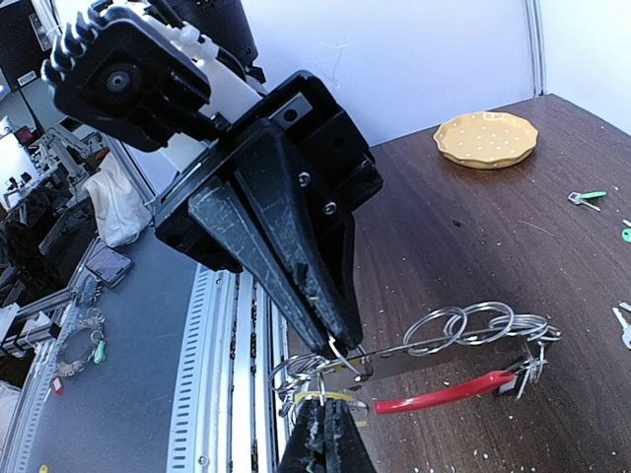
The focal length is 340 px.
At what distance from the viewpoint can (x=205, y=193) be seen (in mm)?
124

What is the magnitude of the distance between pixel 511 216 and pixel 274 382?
372 mm

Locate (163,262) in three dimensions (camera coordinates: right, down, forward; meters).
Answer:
(-0.305, 0.056, 0.603)

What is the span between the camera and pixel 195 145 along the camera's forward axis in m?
0.142

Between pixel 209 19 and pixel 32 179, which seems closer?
pixel 209 19

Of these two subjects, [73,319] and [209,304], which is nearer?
[209,304]

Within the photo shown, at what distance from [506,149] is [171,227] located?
1.824 feet

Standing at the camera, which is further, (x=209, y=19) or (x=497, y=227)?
(x=497, y=227)

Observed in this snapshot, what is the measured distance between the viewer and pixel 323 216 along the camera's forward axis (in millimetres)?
143

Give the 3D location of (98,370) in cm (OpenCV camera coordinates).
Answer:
(-36.2, 22.2, 43.4)

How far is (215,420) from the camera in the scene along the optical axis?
324 millimetres

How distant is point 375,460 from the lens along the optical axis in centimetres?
25.0

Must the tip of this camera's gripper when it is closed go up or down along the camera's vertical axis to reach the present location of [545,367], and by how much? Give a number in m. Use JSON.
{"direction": "down", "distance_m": 0.072}

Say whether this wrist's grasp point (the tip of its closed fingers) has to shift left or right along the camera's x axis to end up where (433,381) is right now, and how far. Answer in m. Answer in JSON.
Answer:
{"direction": "right", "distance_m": 0.108}

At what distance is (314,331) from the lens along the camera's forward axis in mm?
96

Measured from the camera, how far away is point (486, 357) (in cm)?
28.7

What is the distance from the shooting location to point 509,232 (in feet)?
1.284

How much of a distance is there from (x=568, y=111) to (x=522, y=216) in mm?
385

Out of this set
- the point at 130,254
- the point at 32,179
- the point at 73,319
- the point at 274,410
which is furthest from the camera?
the point at 32,179

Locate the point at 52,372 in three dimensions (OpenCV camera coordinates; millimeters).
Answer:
(-508, 264, 457)

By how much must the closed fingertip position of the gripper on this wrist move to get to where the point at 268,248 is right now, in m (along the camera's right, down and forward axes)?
(-0.018, -0.050, 0.015)

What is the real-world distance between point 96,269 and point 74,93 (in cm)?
72.9

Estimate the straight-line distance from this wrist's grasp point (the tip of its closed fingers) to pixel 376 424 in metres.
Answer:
0.228

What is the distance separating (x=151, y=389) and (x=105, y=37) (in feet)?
1.453

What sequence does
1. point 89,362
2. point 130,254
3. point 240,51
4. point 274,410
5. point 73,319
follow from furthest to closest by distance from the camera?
point 130,254
point 73,319
point 89,362
point 274,410
point 240,51

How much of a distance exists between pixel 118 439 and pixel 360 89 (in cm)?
75.9

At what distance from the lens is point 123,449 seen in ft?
1.029
